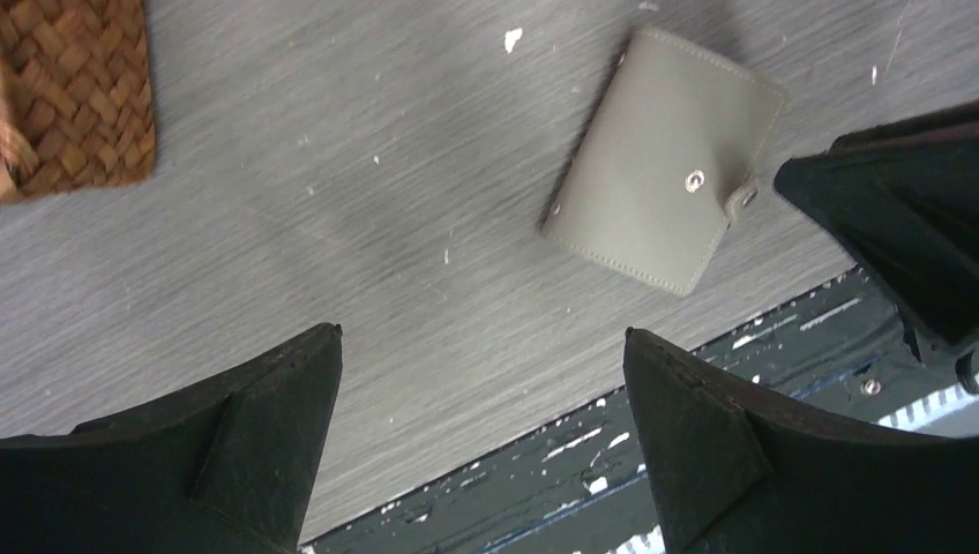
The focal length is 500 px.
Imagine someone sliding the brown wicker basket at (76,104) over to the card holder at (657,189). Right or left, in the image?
right

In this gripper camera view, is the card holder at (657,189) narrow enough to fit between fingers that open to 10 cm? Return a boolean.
true

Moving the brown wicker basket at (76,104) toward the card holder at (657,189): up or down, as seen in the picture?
down

